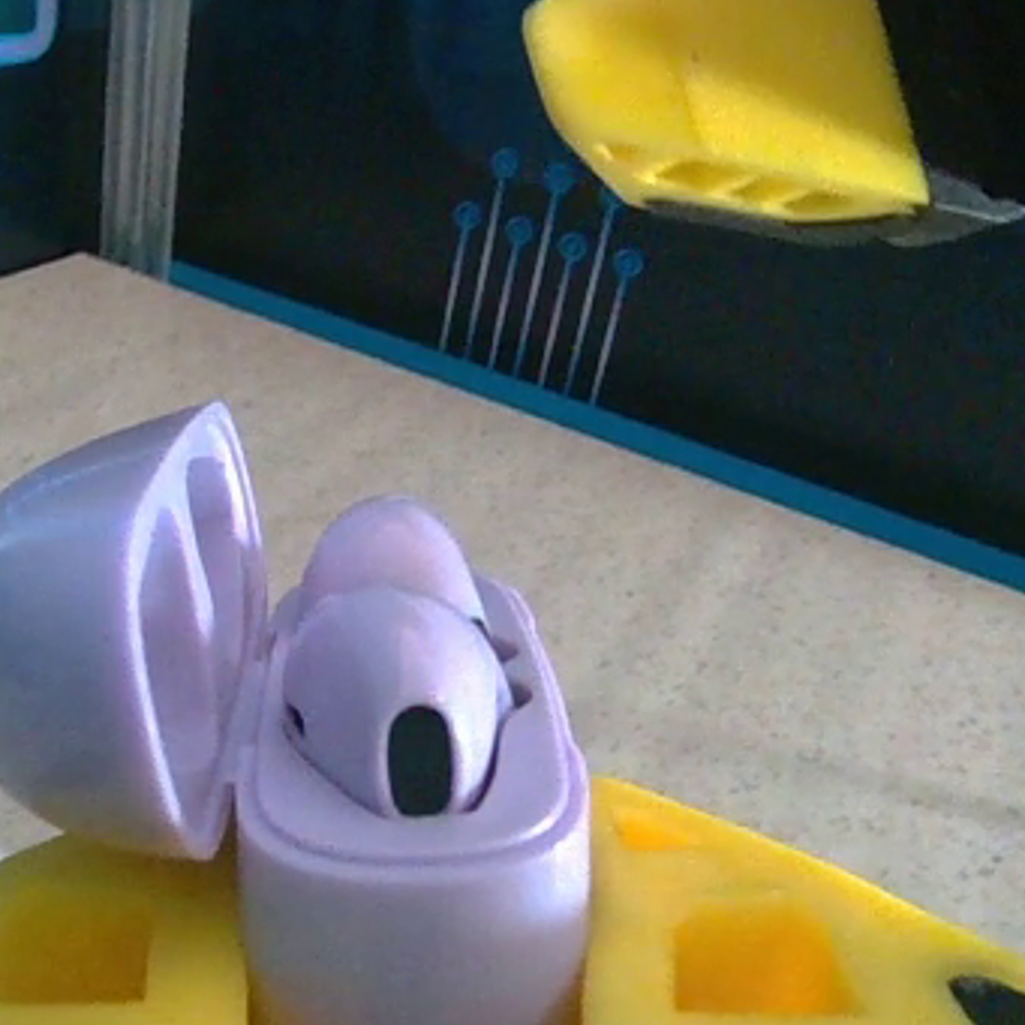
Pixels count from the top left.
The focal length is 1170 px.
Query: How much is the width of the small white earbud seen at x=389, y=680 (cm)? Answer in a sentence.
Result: The estimated width of the small white earbud seen at x=389, y=680 is 1.2 cm.
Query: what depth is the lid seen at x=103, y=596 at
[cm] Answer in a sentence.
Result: The estimated depth of the lid seen at x=103, y=596 from the camera is 5.9 cm.
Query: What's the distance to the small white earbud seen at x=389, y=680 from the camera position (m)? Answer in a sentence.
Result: The camera sees the small white earbud seen at x=389, y=680 at a depth of 0.063 m.
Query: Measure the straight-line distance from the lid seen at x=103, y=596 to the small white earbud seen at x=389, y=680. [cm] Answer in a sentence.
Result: The Euclidean distance from the lid seen at x=103, y=596 to the small white earbud seen at x=389, y=680 measures 1.6 cm.
